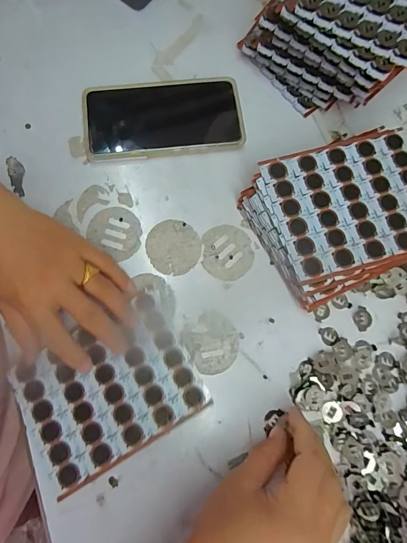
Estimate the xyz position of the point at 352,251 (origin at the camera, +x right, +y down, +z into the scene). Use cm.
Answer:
(12.8, -2.6, 32.5)

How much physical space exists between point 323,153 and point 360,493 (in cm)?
29.6

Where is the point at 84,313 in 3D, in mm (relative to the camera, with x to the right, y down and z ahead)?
(-102, 30, 285)

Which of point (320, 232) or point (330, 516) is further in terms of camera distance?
point (320, 232)

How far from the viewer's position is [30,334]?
30.1cm

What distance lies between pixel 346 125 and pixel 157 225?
9.34 inches

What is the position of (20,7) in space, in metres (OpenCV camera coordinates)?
(-0.215, -0.310, 0.316)

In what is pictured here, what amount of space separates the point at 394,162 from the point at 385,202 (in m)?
0.042

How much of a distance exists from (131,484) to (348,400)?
204 mm

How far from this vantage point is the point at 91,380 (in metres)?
0.318

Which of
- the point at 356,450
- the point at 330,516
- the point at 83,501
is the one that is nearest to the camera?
the point at 330,516

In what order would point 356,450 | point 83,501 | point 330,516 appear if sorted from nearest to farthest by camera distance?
point 330,516 < point 83,501 < point 356,450

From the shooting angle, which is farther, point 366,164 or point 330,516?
point 366,164

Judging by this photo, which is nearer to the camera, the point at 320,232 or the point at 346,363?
the point at 320,232

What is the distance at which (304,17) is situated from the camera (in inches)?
10.73

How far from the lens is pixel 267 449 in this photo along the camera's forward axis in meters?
0.319

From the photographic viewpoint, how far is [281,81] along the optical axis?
1.180 ft

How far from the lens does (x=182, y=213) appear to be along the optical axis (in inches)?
13.40

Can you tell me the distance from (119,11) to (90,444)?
45.3cm

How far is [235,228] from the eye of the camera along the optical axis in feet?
1.145

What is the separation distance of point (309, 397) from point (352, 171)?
0.209 m

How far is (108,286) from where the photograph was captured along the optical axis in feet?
0.977

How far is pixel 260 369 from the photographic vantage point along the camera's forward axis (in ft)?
1.139
